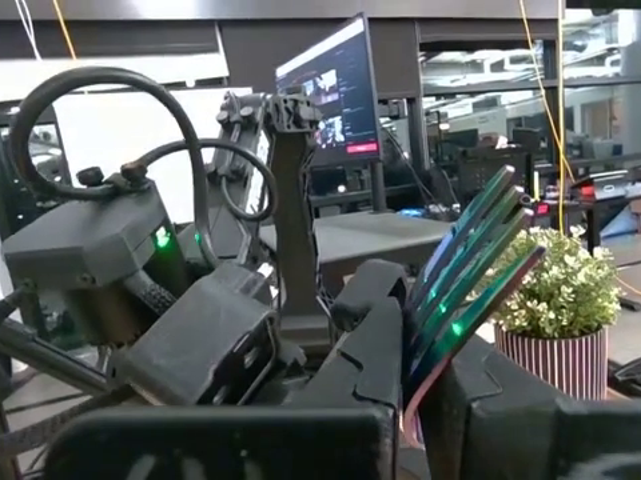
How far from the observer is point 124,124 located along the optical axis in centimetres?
293.0

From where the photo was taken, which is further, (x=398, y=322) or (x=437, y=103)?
(x=437, y=103)

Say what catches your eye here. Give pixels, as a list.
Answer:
- shiny strip (464,268)

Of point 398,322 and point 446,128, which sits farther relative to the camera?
point 446,128

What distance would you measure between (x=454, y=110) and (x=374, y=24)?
1065mm

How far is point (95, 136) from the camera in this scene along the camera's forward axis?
2910mm

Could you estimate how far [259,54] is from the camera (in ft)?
10.700

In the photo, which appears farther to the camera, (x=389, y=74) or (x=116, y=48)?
(x=389, y=74)

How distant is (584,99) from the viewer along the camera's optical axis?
4.313 meters

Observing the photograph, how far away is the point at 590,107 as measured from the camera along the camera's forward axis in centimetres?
434.5

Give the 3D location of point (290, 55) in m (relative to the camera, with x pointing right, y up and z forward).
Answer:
(-0.219, 1.407, 3.319)

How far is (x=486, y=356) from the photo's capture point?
7.0cm

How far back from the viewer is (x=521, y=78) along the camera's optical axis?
155.84 inches

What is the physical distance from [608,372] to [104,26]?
3.407 meters

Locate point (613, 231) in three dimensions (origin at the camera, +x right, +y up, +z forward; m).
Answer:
(3.405, 0.101, 4.653)

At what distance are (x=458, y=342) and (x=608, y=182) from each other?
3199mm

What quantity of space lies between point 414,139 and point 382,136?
287.4 cm

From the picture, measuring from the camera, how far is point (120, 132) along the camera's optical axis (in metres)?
2.932
